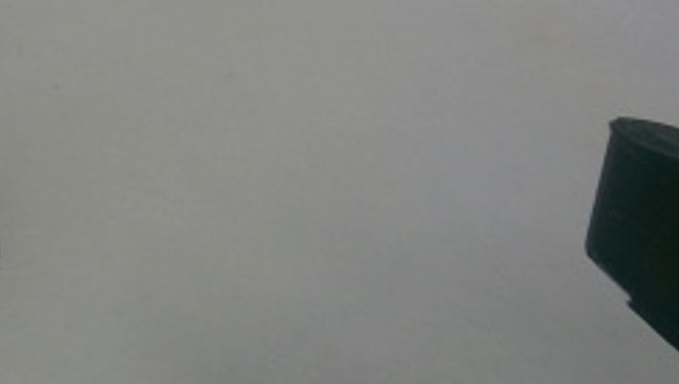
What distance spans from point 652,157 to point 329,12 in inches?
8.08

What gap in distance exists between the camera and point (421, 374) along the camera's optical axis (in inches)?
5.71

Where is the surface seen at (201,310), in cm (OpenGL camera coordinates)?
(-3.6, -3.1, -15.6)

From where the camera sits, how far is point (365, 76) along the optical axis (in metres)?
0.232

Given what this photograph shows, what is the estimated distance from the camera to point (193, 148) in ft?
0.664

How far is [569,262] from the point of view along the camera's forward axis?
0.552 ft

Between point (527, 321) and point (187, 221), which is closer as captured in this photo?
point (527, 321)

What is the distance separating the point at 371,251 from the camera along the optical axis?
171 millimetres

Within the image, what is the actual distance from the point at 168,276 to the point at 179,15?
15.2 cm

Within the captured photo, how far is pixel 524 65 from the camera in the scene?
0.773 feet

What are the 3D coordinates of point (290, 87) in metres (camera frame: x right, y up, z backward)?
(-0.019, 0.040, -0.228)

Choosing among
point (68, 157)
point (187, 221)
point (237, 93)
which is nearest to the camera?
point (187, 221)

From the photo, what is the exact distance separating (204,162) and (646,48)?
0.559 feet

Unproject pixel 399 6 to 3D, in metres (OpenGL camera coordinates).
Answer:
(0.026, 0.083, -0.271)

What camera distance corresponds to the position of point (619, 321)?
15.6cm

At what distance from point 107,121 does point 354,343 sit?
125 millimetres

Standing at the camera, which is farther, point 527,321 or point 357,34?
point 357,34

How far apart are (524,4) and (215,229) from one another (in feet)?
0.574

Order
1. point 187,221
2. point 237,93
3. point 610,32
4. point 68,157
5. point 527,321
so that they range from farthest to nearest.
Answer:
point 610,32 > point 237,93 > point 68,157 > point 187,221 > point 527,321

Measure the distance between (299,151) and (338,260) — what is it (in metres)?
0.047

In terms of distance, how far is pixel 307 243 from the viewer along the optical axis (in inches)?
6.82

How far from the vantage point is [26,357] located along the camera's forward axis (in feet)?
0.474

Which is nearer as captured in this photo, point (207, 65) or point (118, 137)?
point (118, 137)
